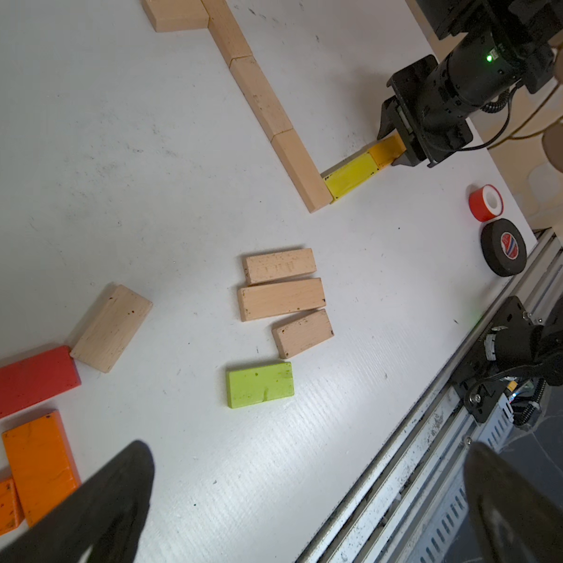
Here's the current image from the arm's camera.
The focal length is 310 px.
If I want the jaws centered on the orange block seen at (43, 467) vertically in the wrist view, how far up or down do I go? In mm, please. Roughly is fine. 109 down
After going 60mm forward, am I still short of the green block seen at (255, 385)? yes
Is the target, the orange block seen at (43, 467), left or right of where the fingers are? left
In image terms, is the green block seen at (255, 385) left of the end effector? yes
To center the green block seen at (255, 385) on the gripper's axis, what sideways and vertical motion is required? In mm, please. 47 left, 117 down
